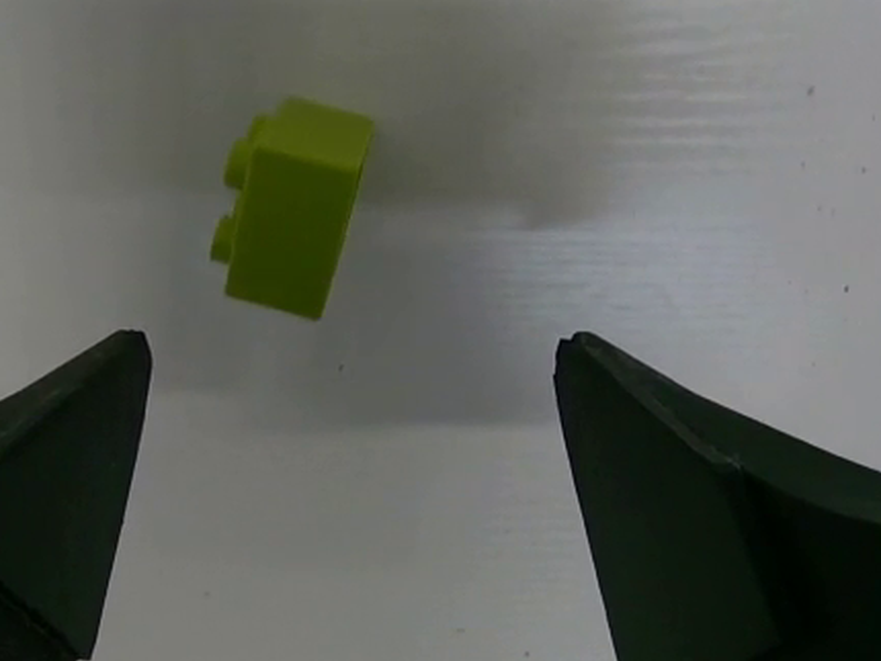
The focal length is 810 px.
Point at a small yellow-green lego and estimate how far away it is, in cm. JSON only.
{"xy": [294, 168], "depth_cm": 14.3}
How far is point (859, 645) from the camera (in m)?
0.061
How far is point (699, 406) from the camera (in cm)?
10.4
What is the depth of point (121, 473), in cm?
13.2
